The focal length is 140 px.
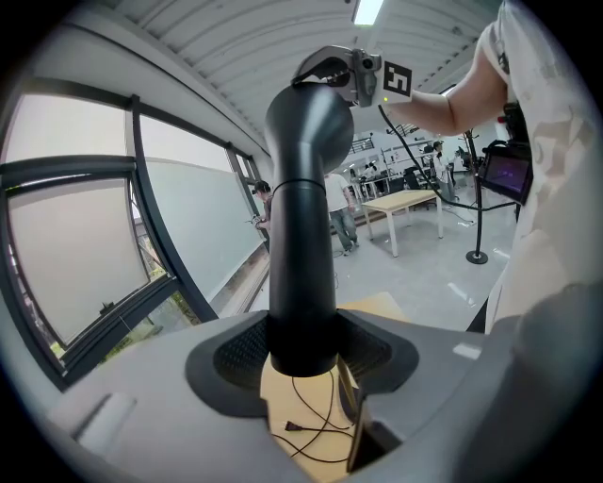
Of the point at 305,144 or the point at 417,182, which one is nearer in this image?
the point at 305,144

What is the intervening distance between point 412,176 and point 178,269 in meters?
5.05

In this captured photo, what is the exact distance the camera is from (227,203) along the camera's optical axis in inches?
68.09

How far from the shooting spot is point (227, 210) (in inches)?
66.56

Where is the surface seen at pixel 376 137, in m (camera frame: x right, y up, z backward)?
(2.301, 3.153, -3.471)

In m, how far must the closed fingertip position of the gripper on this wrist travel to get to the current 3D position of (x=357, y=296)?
1.73

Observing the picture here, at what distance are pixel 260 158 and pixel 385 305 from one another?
11.862 feet

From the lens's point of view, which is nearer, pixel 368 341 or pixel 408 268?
pixel 368 341

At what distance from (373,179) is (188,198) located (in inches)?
180.06

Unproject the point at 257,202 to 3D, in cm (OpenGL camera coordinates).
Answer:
(-85.2, 74.8, -267.4)

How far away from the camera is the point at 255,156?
301.4cm

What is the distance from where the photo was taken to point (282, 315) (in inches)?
3.71

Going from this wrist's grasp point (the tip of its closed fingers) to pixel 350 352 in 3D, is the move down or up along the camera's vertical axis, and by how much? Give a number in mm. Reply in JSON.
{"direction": "down", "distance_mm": 27}

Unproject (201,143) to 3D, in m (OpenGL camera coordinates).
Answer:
(-1.312, 1.270, -1.421)

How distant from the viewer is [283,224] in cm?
10.4

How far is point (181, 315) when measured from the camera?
75.1 cm

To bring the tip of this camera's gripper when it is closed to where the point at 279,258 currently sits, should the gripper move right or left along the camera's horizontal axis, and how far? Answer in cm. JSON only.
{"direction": "left", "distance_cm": 2.4}

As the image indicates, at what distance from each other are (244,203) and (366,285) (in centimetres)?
220.0

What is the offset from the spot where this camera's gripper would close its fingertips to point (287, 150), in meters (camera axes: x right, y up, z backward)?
(-0.020, 0.133, -0.004)

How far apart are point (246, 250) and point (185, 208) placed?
38.09 inches

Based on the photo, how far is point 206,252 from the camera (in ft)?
3.87

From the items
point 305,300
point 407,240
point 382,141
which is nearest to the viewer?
point 305,300

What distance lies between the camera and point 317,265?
0.328 feet

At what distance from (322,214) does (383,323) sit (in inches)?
3.37

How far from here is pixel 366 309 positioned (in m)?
0.52

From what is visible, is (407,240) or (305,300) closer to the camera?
(305,300)

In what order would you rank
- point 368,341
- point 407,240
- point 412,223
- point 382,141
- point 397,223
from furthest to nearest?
point 382,141, point 397,223, point 412,223, point 407,240, point 368,341
